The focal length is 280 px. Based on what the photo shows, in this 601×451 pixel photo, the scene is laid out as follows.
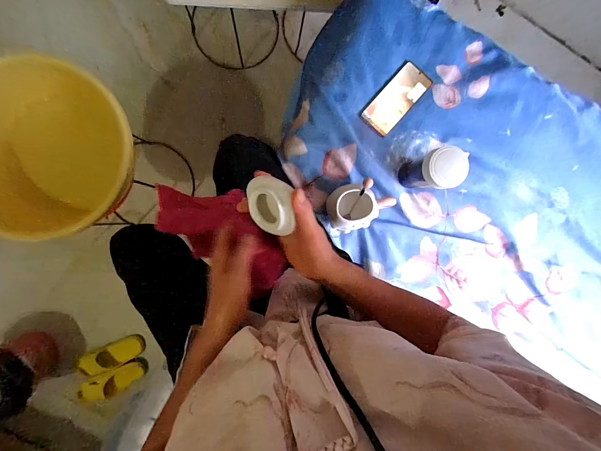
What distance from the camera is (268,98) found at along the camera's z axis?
1.190m

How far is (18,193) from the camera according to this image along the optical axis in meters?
0.657

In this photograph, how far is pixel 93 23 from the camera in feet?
3.383

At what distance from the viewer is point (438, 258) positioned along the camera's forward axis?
0.621m

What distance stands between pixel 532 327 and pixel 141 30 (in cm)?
153.9

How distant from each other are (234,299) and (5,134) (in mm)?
702

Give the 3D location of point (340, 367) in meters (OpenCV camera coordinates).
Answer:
(0.037, 0.131, 0.257)

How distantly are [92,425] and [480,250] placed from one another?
4.731ft

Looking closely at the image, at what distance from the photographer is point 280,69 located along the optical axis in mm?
1149

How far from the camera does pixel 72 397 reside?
41.13 inches

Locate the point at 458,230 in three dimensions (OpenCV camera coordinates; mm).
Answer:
(349, 11, 617)

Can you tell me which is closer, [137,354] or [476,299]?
[476,299]

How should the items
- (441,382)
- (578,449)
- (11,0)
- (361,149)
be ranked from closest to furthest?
(578,449) → (441,382) → (361,149) → (11,0)

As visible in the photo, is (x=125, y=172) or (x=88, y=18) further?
(x=88, y=18)

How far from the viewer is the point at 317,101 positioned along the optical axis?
59.1 centimetres

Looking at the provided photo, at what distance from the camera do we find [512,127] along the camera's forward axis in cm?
60.9

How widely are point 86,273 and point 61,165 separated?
2.079ft

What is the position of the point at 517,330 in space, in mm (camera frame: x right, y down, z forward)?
(490, 237, 629)

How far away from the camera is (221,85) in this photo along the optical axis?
45.04 inches

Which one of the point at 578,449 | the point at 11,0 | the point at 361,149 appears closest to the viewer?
the point at 578,449

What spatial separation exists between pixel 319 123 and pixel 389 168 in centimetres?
17.9

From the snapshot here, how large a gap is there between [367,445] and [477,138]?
24.93 inches

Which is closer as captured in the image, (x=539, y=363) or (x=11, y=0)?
(x=539, y=363)
